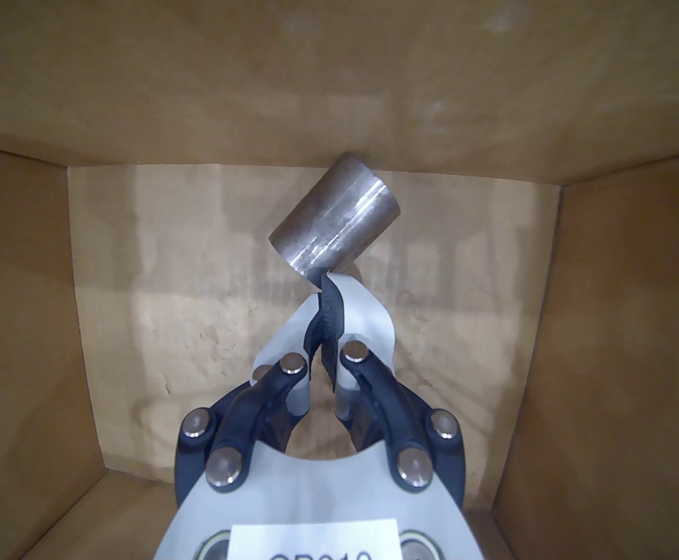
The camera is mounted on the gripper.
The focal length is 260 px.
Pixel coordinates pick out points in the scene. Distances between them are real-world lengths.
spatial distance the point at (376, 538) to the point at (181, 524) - 45 mm
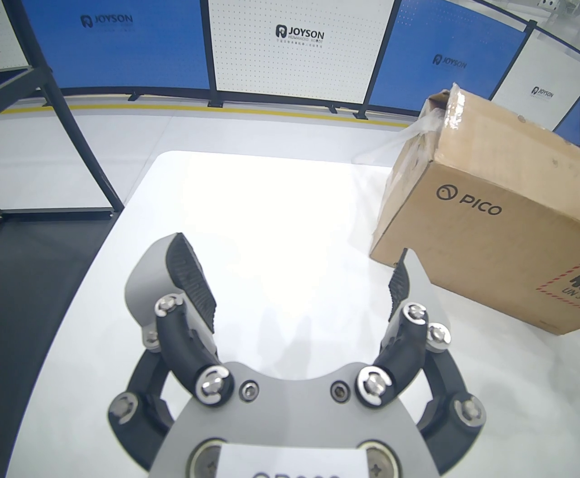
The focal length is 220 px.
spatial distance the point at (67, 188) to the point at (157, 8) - 1430 mm
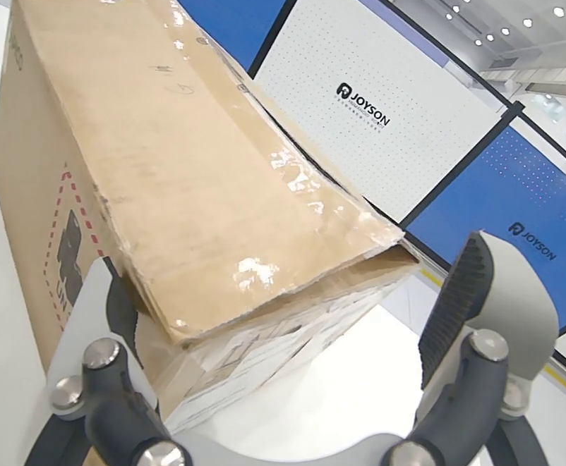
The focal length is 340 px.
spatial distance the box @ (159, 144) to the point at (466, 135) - 2313 mm
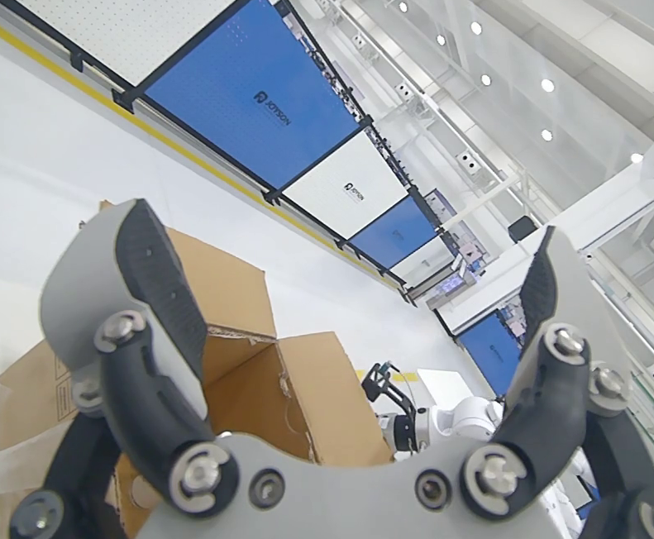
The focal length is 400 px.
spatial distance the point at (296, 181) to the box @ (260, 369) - 2976 mm
